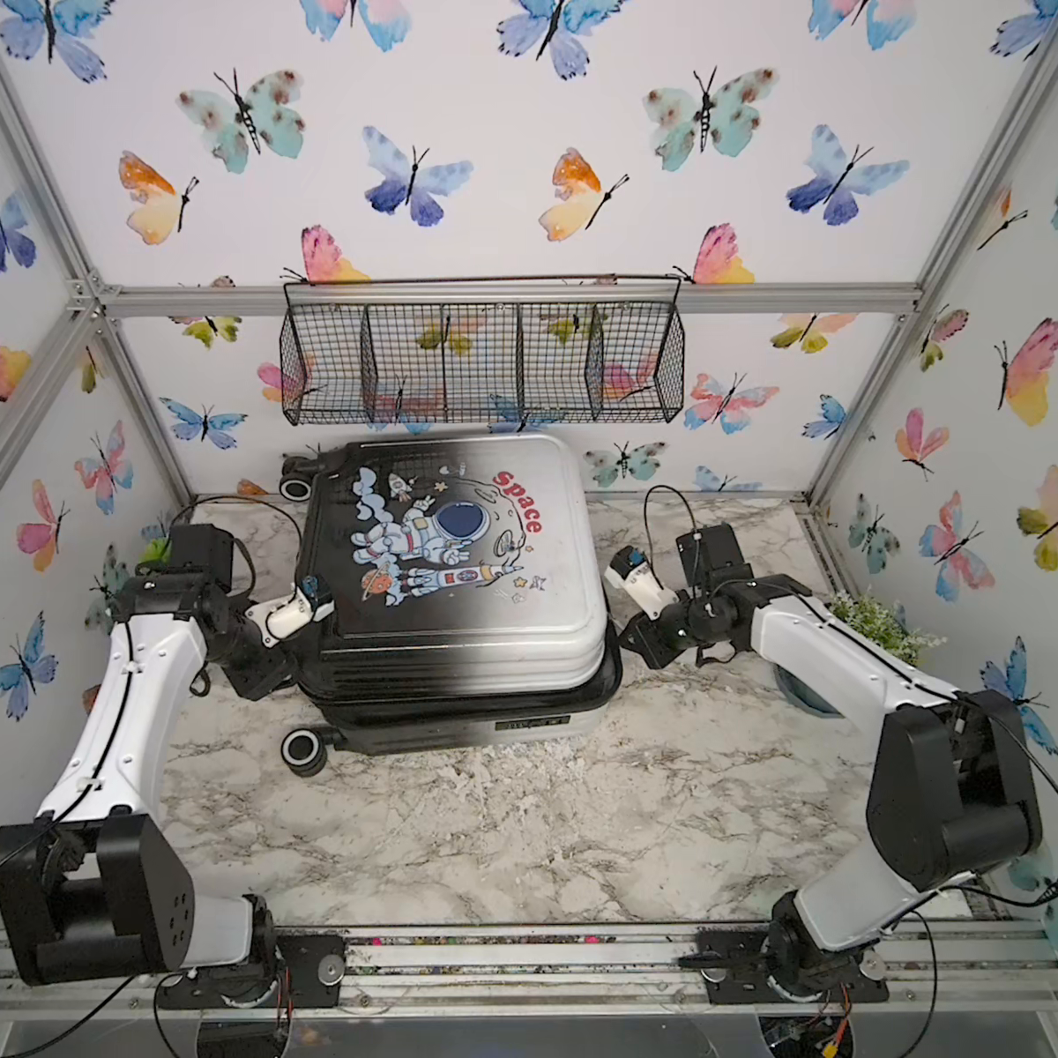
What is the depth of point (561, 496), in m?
0.914
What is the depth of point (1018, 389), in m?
0.812
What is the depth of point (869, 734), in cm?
51.8
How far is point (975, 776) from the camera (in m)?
0.512
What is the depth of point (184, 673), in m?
0.537
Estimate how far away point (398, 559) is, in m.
0.852
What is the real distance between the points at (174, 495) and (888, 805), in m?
1.166
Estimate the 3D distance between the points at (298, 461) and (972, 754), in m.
0.867
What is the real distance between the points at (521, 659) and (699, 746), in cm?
33.3
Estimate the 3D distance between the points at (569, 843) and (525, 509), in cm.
43.7
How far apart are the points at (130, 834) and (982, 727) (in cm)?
59.4
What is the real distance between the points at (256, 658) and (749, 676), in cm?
71.2
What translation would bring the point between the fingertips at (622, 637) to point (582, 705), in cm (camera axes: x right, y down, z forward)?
-6.5, 8.1, -6.0
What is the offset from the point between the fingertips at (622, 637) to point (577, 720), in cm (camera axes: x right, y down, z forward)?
-6.9, 10.5, -4.3
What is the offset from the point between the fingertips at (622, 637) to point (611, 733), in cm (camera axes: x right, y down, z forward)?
-0.9, 13.9, 2.5
